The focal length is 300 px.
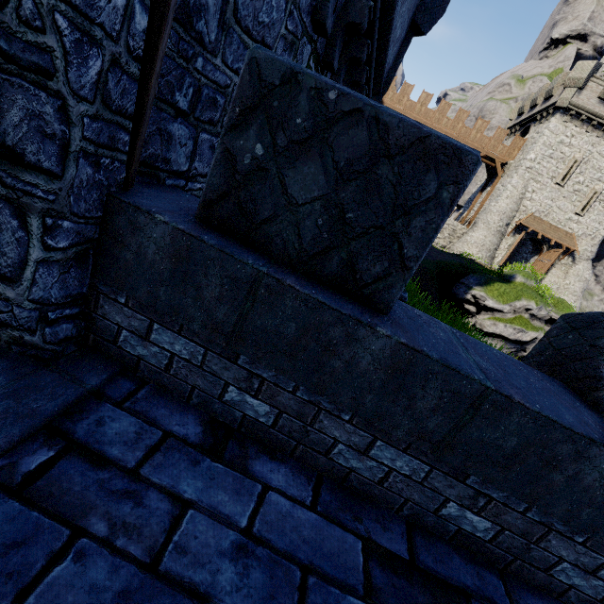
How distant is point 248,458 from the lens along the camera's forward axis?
183 cm

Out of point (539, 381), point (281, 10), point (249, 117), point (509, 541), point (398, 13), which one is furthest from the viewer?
point (398, 13)

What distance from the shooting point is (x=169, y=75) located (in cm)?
193

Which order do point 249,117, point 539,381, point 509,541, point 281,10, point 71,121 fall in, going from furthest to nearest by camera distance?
point 281,10 > point 539,381 > point 509,541 > point 249,117 > point 71,121

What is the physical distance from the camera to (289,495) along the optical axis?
5.70 ft

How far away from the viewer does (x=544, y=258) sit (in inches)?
1136

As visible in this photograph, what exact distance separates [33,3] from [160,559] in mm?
2222

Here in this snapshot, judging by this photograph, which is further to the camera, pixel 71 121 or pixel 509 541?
pixel 509 541

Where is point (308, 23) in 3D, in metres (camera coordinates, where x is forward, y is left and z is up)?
(3.39, -0.07, 3.13)

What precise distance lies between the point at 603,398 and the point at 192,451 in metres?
2.72

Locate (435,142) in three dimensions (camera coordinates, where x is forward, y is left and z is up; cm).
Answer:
(154, -68, 81)

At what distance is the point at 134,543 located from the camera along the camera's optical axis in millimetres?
1246

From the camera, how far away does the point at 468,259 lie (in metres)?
25.7

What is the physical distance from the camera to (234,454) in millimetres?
1807

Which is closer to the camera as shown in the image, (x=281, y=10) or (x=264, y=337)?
(x=264, y=337)

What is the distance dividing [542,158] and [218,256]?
3574 centimetres

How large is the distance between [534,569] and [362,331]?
187cm

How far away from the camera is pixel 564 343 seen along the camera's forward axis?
2584 millimetres

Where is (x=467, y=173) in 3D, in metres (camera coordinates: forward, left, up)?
(1.55, -0.85, 0.66)

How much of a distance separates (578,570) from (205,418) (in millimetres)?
2428

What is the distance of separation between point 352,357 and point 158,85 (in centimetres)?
204

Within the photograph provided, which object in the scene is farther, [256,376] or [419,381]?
[256,376]

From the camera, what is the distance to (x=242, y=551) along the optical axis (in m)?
1.37
